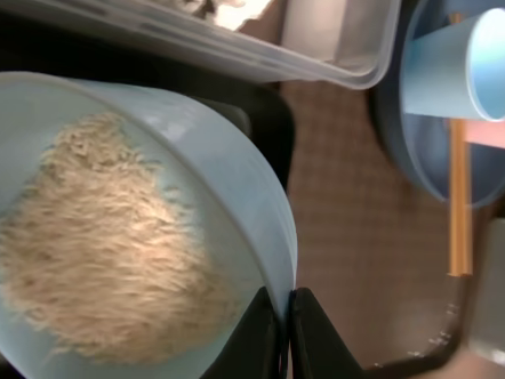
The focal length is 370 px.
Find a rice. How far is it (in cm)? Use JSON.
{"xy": [113, 281], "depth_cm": 12.6}
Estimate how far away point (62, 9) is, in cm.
13.8
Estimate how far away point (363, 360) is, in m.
0.344
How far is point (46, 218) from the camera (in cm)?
12.3
